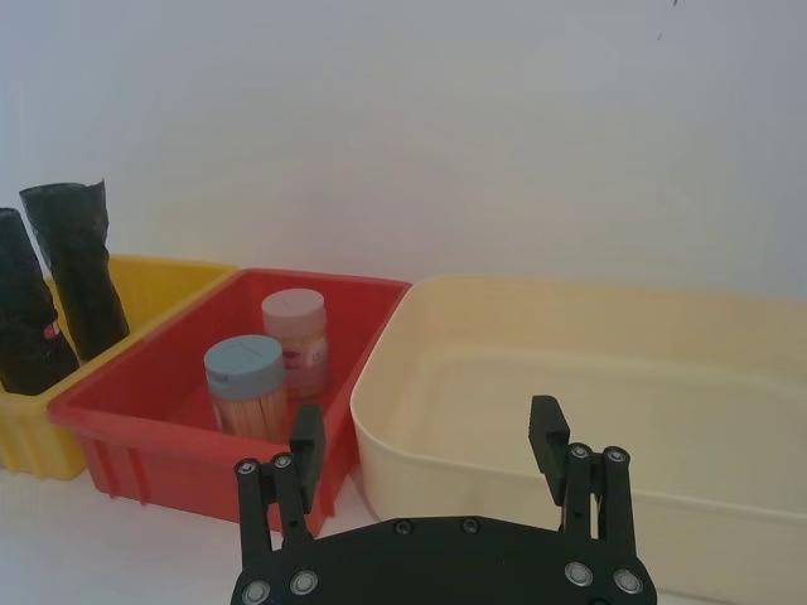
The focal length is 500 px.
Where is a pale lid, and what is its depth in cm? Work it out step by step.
Pixel: (293, 311)
Endpoints: (264, 313), (324, 313)
Apparent size = 324 - 264 = 60 px
True size: about 4.6 cm
Distance from the camera = focal length * true size / apparent size = 500 * 4.6 / 60 = 38.3 cm
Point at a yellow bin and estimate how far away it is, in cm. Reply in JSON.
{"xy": [155, 286], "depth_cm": 52.3}
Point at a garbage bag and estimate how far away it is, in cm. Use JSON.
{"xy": [66, 213], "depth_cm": 40.2}
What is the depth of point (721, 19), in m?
0.407
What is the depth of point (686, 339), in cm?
44.6
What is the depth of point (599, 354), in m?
0.467
